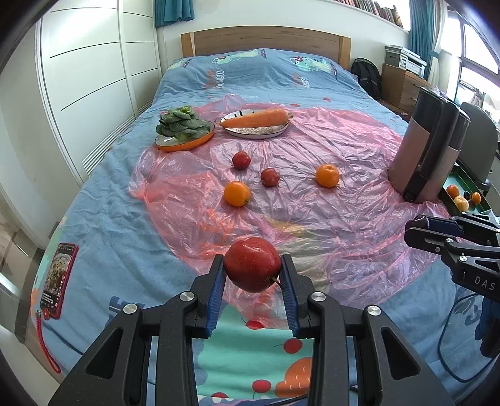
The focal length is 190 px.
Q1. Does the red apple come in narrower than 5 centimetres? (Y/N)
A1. Y

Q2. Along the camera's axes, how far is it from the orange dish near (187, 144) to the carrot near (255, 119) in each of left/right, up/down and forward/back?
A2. 16.4 centimetres right, then 8.3 centimetres up, then 3.8 centimetres forward

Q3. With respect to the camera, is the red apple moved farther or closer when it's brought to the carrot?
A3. farther

